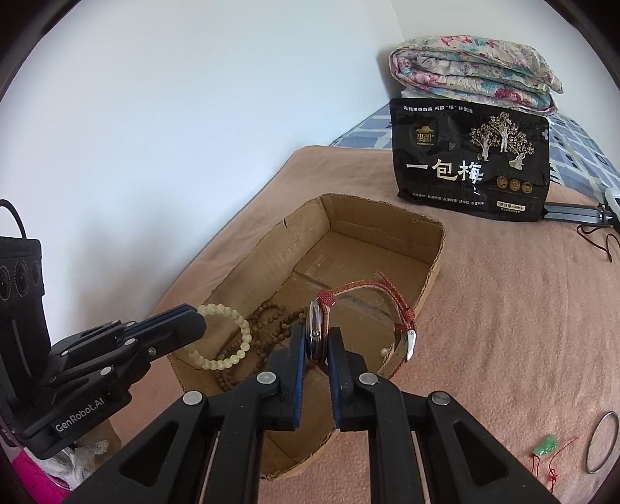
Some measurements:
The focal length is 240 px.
Is the separation between the pink blanket at column 504, row 310 and the camera under 0.074 m? Answer: no
Is the separation between the cardboard box at column 434, row 268 and the camera under 0.41 m? Answer: yes
Is the separation between the black printed snack pouch at column 471, row 159 and the camera under 0.2 m? Answer: no
Is the separation between point column 285, row 289 and the camera under 0.5 m? Answer: yes
Is the separation between point column 274, row 217 and the camera under 0.31 m? Answer: no
Is the separation between point column 216, row 204 and the camera under 0.2 m? Answer: no
Depth comparison between point column 231, row 377 and point column 408, row 80: which is farther? Answer: point column 408, row 80
